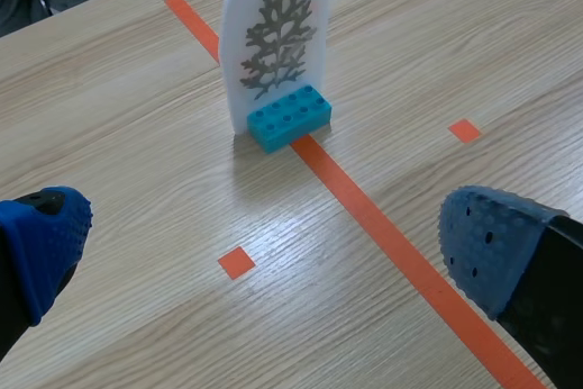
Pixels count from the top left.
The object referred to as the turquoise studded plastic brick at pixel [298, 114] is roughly 67 mm long.
